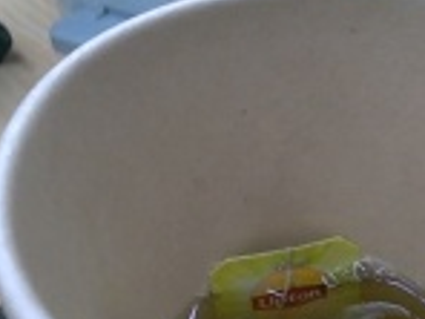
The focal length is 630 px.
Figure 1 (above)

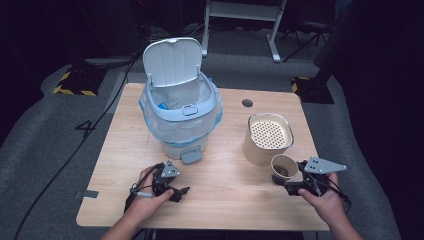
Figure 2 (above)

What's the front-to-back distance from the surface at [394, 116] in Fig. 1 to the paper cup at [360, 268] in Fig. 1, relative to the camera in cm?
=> Approximately 2.4 cm.
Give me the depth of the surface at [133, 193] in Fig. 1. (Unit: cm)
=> Estimated at 9.7 cm.
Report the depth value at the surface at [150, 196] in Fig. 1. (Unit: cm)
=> The depth is 10.2 cm.
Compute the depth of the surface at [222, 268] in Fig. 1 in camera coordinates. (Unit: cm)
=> Looks like 13.0 cm.
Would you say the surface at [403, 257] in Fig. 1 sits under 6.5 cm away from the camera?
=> no
